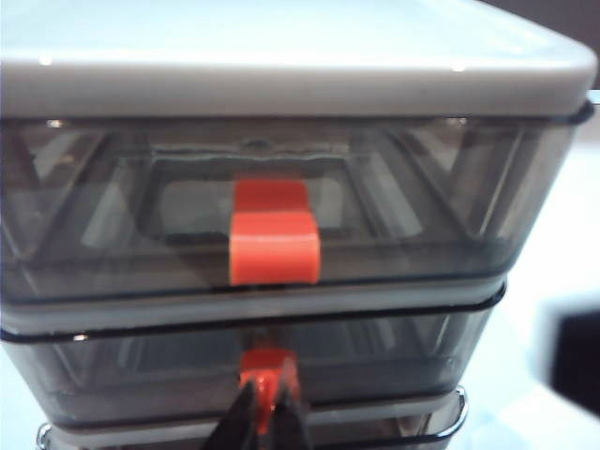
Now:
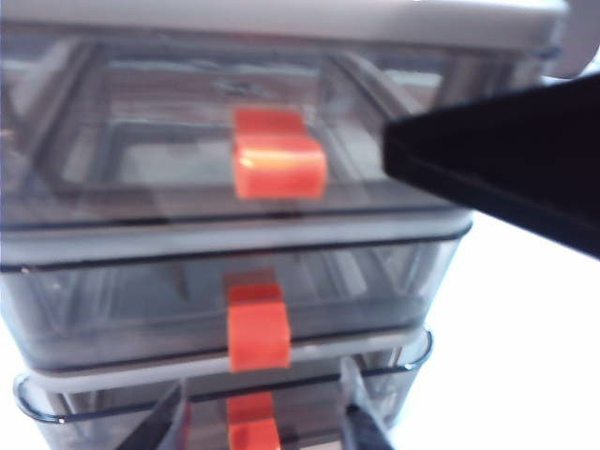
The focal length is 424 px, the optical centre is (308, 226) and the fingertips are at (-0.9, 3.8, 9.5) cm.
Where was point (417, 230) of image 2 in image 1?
[437, 298]
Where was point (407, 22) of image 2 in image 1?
[413, 97]
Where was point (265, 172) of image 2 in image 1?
[253, 258]
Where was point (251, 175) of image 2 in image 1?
[239, 260]
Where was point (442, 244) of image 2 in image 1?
[468, 313]
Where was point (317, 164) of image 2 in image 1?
[309, 247]
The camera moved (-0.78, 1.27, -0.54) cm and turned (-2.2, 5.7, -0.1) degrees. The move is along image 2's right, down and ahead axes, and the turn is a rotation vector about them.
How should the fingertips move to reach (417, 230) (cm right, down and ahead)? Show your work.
Match in image 1: (437, 298)
Lens distortion: small
With the camera's turn undone = (437, 298) rotated by (2.2, -5.7, 0.1) degrees = (391, 280)
Shift in y = 280 - 230 = 50 px
Pixels from centre = 280 - 226 = 54 px
Depth = (focal length * move down - pixels from centre * move ahead) / shift = (424 * 1.27 - 54 * (-0.54)) / 50 = (538.48 - (-29.16)) / 50 = 567.64 / 50 = 11.4 cm
Right of the camera = (x - centre x) * depth / focal length = (417 - 308) * 11.4 / 424 = 2.9 cm
Down from the camera = (y - centre y) * depth / focal length = (230 - 226) * 11.4 / 424 = 0.1 cm
Offset = (right, down, depth) - fingertips = (2.9, 0.1, 11.4) - (-0.9, 3.8, 9.5) = (3.8, -3.7, 1.9) cm
Between the fingers? no
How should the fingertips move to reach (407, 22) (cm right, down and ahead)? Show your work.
Match in image 1: (413, 97)
Lens distortion: small
With the camera's turn undone = (413, 97) rotated by (2.2, -5.7, 0.1) degrees = (370, 82)
Shift in y = 82 - 22 = 60 px
Pixels from centre = 82 - 226 = -144 px
Depth = (focal length * move down - pixels from centre * move ahead) / shift = (424 * 1.27 - (-144) * (-0.54)) / 60 = (538.48 - 77.76) / 60 = 460.72 / 60 = 7.7 cm
Right of the camera = (x - centre x) * depth / focal length = (407 - 308) * 7.7 / 424 = 1.8 cm
Down from the camera = (y - centre y) * depth / focal length = (22 - 226) * 7.7 / 424 = -3.7 cm
Offset = (right, down, depth) - fingertips = (1.8, -3.7, 7.7) - (-0.9, 3.8, 9.5) = (2.7, -7.5, -1.8) cm
Between the fingers? no
